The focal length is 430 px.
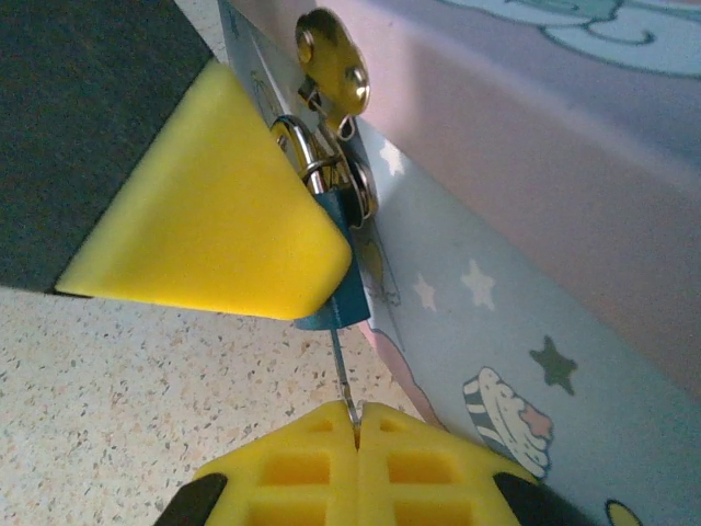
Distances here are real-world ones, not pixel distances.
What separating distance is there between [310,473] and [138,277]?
4.4 cm

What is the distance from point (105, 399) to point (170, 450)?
0.153 feet

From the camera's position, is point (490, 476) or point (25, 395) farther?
point (25, 395)

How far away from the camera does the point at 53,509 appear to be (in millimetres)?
169

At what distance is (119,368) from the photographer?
19.4 cm

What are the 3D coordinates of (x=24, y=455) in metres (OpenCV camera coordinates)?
(-0.145, 0.083, 0.188)

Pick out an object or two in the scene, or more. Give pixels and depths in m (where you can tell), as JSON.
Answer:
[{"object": "yellow wedge", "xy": [209, 220], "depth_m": 0.059}, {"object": "silvery shackle", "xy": [311, 152], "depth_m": 0.088}, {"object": "brass hasp", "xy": [335, 66]}, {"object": "padlock", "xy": [340, 311], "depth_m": 0.082}, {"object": "key", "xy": [342, 368]}]

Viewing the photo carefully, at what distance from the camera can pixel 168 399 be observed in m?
0.177

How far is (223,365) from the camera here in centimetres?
17.7

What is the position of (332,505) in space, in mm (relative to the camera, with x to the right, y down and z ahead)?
(-3, 32, 57)

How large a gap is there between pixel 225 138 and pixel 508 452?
0.211ft

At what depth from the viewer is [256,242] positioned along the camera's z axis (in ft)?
0.210

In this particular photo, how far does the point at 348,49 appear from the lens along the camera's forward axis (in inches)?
2.51

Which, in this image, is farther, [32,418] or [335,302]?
[32,418]

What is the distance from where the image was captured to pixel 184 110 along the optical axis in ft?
0.181

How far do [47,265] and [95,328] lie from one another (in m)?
0.187

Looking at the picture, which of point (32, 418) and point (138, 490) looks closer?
point (138, 490)

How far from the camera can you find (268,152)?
62mm
